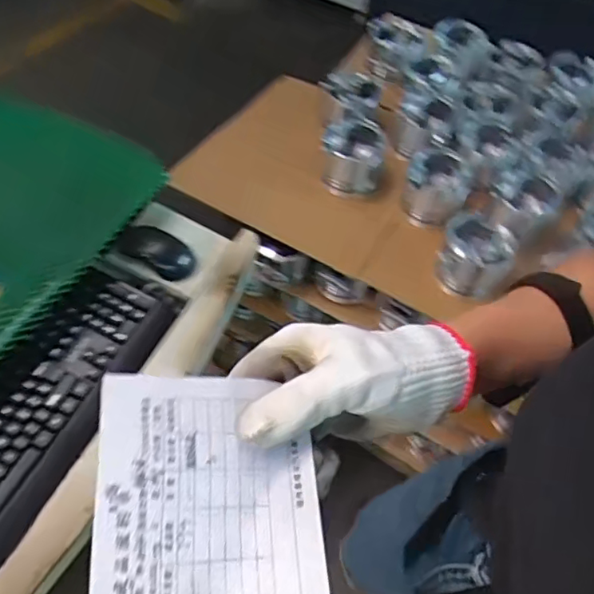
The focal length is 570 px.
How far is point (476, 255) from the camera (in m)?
0.886
